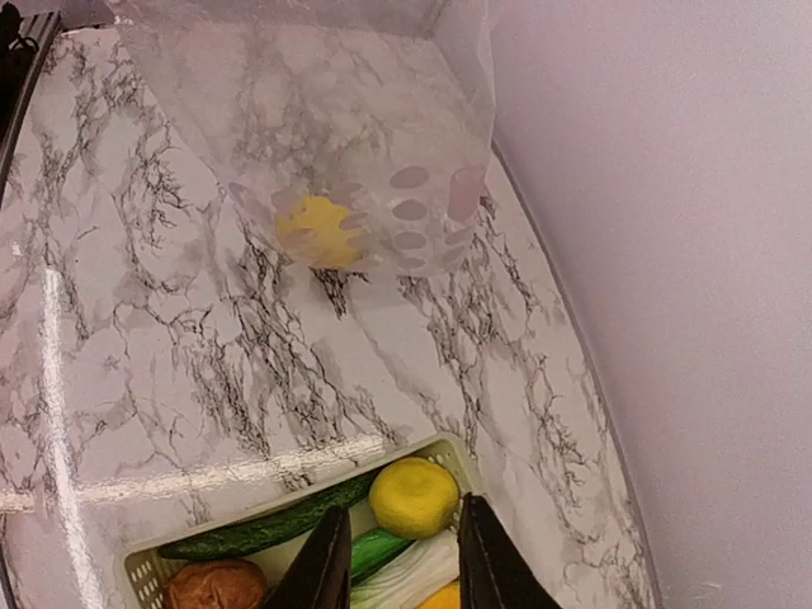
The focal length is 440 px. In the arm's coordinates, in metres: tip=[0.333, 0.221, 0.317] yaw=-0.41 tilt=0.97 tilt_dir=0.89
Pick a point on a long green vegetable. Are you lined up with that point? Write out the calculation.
Long green vegetable: at (237, 539)
Going straight down, the gripper lands at: (281, 507)
Offset right in the image: about -0.030 m
Offset up in the image: about -0.032 m
Image right, in the arm's axes = (cos(yaw), sin(yaw)) = (cos(-0.41), sin(-0.41)) = (0.917, -0.399)
Image up, in the arm's axes = (-sin(yaw), cos(yaw)) = (0.399, 0.917)
Move = offset right * image right + offset up * image up = -0.030 * (0.917, -0.399) + (-0.032) * (0.399, 0.917) = (-0.040, -0.017) m
New position = tip + move = (0.333, 0.221) + (-0.040, -0.017) = (0.293, 0.204) m
Distance to move = sqrt((-0.040)^2 + (-0.017)^2) = 0.043 m
Lined up (within 0.02 m)? 0.043 >= 0.02, so no
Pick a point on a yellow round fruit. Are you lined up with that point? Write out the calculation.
Yellow round fruit: at (415, 494)
Going straight down, the gripper lands at: (281, 507)
Offset right in the image: about 0.106 m
Offset up in the image: about 0.013 m
Image right, in the arm's axes = (cos(yaw), sin(yaw)) = (cos(-0.41), sin(-0.41)) = (0.917, -0.399)
Image up, in the arm's axes = (-sin(yaw), cos(yaw)) = (0.399, 0.917)
Move = offset right * image right + offset up * image up = 0.106 * (0.917, -0.399) + 0.013 * (0.399, 0.917) = (0.102, -0.030) m
New position = tip + move = (0.333, 0.221) + (0.102, -0.030) = (0.435, 0.191) m
Distance to move = sqrt(0.102^2 + (-0.030)^2) = 0.106 m
Lined up (within 0.02 m)? 0.106 >= 0.02, so no
